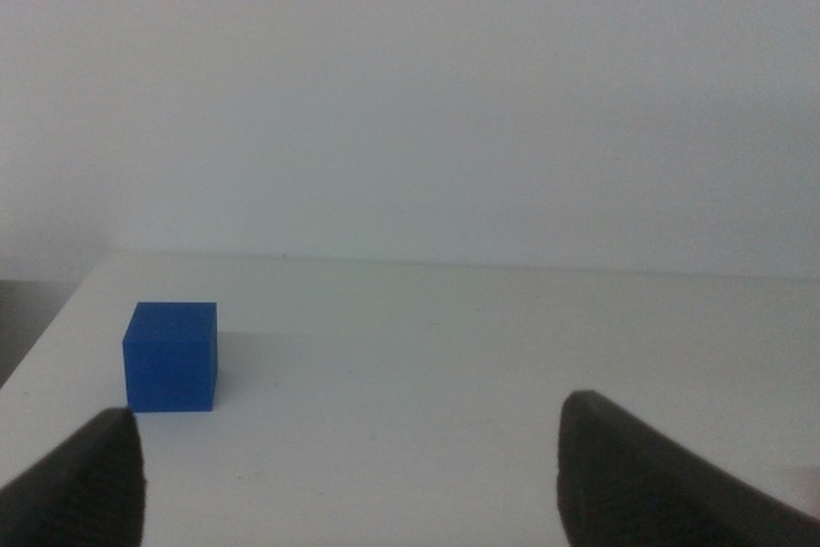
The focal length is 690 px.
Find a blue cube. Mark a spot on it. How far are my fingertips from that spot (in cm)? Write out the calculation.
Where the fingertips would meet: at (363, 442), depth ≈ 11.9 cm
Blue cube: at (170, 336), depth ≈ 41.8 cm
Forward = object depth − fingertip depth = 41.8 − 11.9 = 29.9 cm
Right of the fingertips ≈ -10.7 cm
Down from the fingertips ≈ 0.8 cm
Straight-line distance = √(forward² + right² + down²) = √(29.9² + (-10.7)² + 0.8²) = 31.8 cm
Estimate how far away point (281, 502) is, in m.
0.371
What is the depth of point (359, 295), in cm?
60.4
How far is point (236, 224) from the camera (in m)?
0.647
